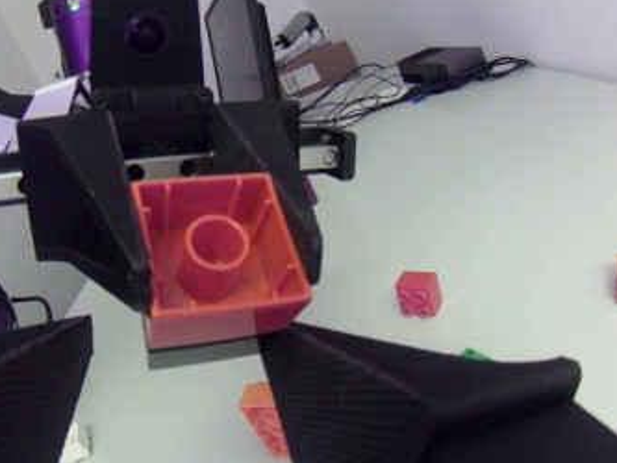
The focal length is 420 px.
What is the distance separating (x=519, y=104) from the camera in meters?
0.621

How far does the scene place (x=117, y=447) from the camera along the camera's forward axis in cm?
31.2

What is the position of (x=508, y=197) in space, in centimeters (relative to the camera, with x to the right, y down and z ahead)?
(22.5, -3.4, 42.9)

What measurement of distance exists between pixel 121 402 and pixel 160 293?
36.8cm

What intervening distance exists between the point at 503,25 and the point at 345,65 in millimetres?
1438

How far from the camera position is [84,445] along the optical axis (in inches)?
12.04

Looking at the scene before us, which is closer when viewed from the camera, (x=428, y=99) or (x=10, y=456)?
(x=10, y=456)

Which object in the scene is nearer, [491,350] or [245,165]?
[245,165]

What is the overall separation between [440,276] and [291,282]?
12.44 inches

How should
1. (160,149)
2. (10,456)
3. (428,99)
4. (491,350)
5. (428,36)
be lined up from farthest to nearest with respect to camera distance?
(428,36)
(428,99)
(491,350)
(160,149)
(10,456)

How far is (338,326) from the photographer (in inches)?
14.61

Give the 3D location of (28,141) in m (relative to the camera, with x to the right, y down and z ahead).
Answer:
(-0.083, -0.028, 0.105)

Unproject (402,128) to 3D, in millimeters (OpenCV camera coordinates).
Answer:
(181, -183, 750)

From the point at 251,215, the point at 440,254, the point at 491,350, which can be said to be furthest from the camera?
the point at 440,254

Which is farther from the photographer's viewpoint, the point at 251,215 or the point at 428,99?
the point at 428,99

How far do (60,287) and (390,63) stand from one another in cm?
190.2

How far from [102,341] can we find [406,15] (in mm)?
1280

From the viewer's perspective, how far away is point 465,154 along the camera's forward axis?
0.559 m

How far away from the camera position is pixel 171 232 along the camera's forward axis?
8.9cm

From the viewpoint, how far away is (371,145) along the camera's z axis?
0.743 m

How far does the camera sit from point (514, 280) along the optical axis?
0.326m

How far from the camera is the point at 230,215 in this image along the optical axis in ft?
0.309

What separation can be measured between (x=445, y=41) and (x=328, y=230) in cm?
86.5
